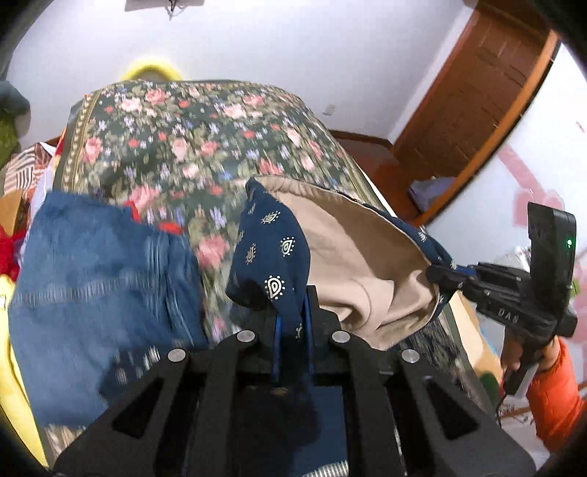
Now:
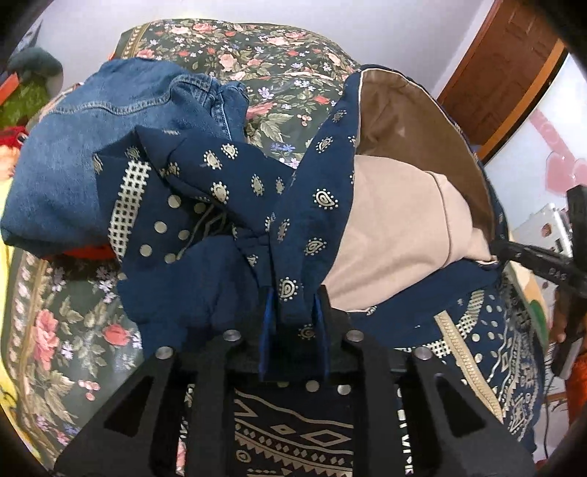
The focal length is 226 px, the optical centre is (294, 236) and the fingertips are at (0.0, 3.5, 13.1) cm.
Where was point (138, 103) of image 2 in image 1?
[95, 283]
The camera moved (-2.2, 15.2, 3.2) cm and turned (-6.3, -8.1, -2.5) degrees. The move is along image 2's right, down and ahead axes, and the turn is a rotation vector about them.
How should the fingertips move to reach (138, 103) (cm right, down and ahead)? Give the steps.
In image 1: (95, 283)
Lens distortion: too large to triangulate
Depth ≈ 15.2 cm
Right of the camera ≈ -15.2 cm
Down from the camera ≈ -13.0 cm
Offset = (right, down, depth) - fingertips = (-15.2, -13.0, 15.2) - (0.0, 3.5, 13.1) = (-15.2, -16.5, 2.1) cm
Between the fingers? no
